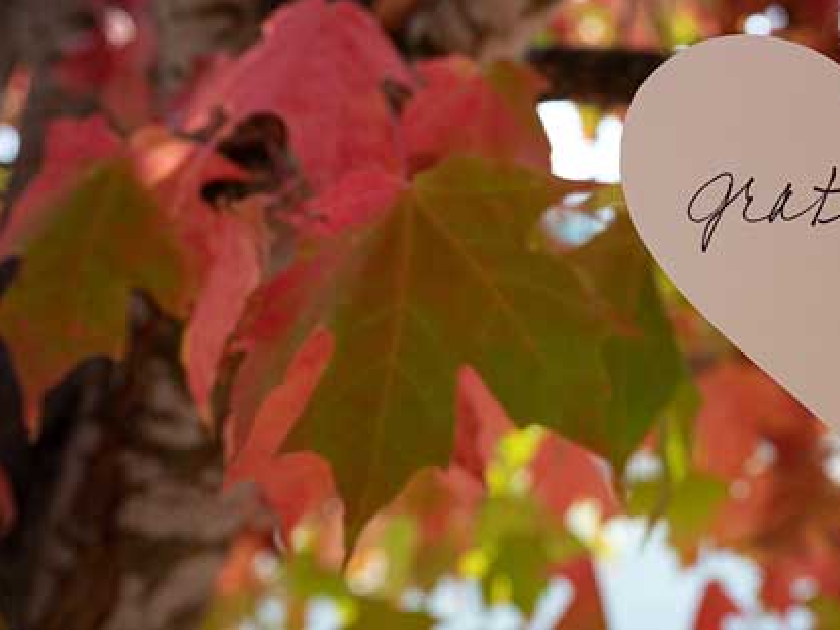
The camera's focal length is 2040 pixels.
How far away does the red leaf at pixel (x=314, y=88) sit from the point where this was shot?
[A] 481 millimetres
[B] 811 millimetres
A
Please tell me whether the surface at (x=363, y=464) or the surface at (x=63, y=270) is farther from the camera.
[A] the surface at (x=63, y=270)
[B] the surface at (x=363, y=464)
A
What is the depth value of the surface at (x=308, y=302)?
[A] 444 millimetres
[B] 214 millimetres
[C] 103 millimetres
A
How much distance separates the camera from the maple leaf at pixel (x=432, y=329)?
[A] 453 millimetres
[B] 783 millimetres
A
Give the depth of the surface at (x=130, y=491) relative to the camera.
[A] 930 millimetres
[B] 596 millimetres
B
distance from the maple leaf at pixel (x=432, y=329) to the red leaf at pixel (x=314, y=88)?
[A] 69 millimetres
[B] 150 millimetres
A
